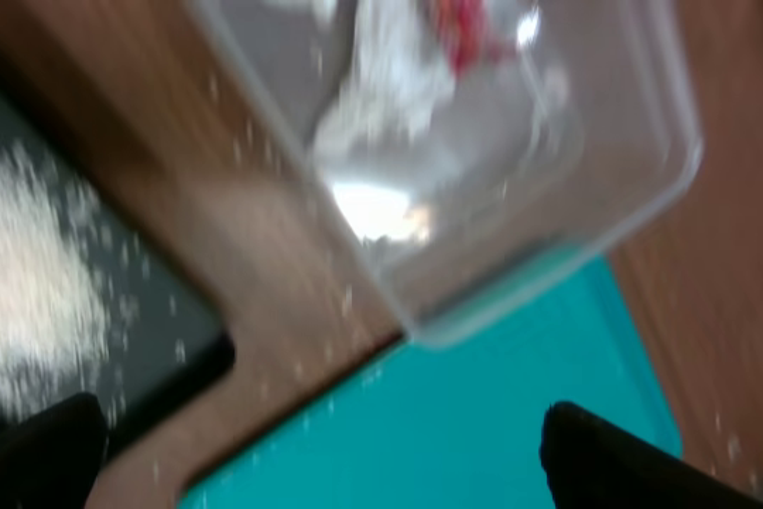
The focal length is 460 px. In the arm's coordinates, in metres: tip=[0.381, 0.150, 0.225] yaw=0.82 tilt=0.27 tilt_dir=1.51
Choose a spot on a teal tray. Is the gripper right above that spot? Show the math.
Teal tray: at (416, 439)
Spot straight below the gripper: (253, 210)
Offset right in the picture ≈ 0.132 m
Offset up in the picture ≈ -0.203 m
Picture right, in the arm's axes = (cos(yaw), sin(yaw)) = (cos(0.82), sin(0.82)) = (0.682, 0.731)
Picture up, in the arm's axes = (-sin(yaw), cos(yaw)) = (-0.731, 0.682)
Move = offset right * picture right + offset up * picture up = 0.132 * (0.682, 0.731) + (-0.203) * (-0.731, 0.682) = (0.238, -0.042) m
Target = tip + move = (0.381, 0.150) + (0.238, -0.042) = (0.619, 0.108) m
Distance to move = sqrt(0.238^2 + (-0.042)^2) = 0.242 m
Lined up (within 0.02 m)? 0.242 >= 0.02, so no
